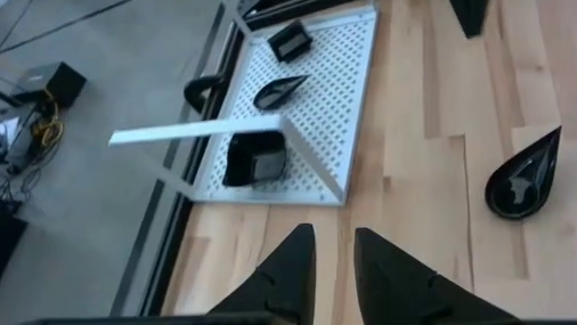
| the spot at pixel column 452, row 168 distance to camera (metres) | 0.4 |
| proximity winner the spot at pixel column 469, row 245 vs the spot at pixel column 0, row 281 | spot at pixel column 469, row 245 |
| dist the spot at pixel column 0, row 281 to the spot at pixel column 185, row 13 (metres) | 2.2 |
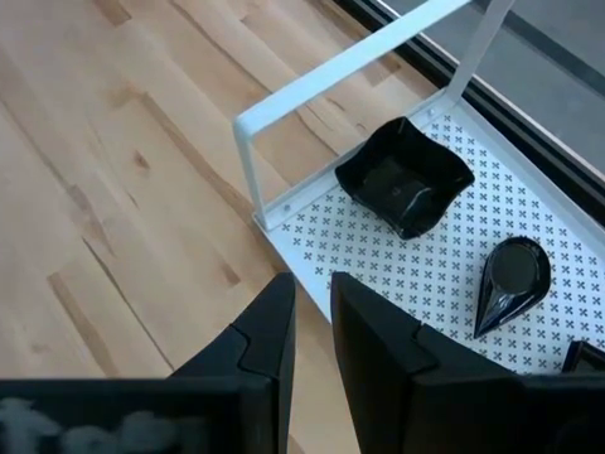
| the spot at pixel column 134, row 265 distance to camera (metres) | 0.4 |
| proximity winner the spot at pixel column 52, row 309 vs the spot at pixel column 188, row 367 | spot at pixel column 188, row 367 |
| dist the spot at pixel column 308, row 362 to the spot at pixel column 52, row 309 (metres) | 0.2 |
